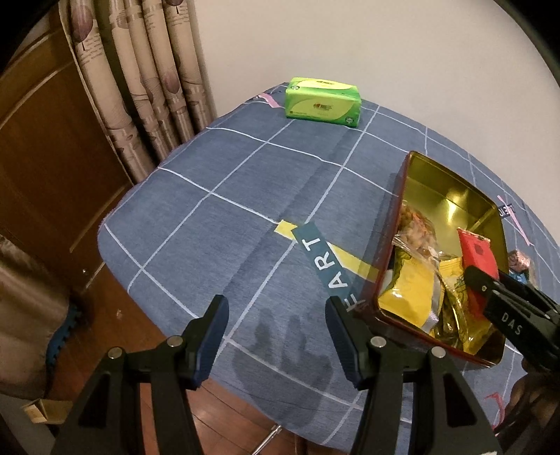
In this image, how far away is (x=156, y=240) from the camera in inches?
8.74

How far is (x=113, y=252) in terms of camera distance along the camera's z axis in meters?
0.215

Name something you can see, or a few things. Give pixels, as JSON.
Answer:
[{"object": "curtain", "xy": [139, 70]}, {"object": "red slab", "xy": [477, 259]}]

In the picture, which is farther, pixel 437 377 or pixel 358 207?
pixel 358 207

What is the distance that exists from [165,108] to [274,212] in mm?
656

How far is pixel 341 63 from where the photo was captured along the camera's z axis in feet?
1.202

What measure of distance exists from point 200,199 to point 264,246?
10.6 centimetres

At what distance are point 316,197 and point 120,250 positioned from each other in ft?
0.817

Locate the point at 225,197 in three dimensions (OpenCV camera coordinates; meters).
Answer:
(-0.061, -0.053, 0.251)

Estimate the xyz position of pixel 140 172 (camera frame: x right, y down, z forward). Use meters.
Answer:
(-0.468, -0.238, 0.608)

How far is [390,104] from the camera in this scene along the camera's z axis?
0.384m

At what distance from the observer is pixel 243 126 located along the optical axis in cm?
33.8

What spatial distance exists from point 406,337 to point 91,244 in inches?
39.58

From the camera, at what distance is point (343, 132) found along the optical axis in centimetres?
32.3

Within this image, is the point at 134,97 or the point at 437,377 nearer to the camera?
the point at 437,377

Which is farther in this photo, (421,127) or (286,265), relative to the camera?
(421,127)

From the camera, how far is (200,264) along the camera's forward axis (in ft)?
0.678

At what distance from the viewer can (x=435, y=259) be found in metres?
0.154
